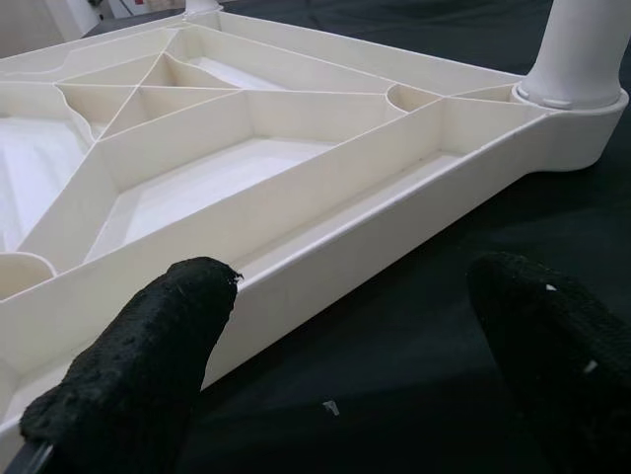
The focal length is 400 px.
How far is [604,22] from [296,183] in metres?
0.15

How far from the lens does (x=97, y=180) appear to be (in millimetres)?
207

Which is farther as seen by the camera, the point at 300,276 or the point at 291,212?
the point at 291,212

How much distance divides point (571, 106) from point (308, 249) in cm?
15.3

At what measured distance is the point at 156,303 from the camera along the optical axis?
0.07m

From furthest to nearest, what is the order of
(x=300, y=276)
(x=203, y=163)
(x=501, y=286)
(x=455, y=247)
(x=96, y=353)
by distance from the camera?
1. (x=203, y=163)
2. (x=455, y=247)
3. (x=300, y=276)
4. (x=501, y=286)
5. (x=96, y=353)

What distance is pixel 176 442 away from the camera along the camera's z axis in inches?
2.90

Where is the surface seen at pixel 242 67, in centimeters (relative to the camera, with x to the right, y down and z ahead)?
(-6.9, -14.6, 35.5)

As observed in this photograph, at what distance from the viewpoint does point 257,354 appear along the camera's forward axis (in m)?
0.14

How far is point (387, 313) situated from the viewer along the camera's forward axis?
5.99 inches

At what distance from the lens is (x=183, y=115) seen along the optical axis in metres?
0.24

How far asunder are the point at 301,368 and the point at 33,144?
9.95 inches

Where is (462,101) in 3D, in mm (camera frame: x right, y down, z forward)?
(73, -68, 208)

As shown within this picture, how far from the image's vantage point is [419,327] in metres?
0.15

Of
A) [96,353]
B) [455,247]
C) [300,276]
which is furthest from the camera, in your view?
[455,247]

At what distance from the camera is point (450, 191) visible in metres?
0.16

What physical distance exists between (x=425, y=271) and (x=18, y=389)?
0.486 ft

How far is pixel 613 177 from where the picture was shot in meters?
0.20

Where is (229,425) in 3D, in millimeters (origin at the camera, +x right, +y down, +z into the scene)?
(-28, 60, 126)

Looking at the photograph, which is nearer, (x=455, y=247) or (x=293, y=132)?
(x=455, y=247)

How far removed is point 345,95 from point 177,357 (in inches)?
7.65

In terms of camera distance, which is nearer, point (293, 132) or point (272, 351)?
point (272, 351)

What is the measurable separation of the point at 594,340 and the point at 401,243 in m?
0.09
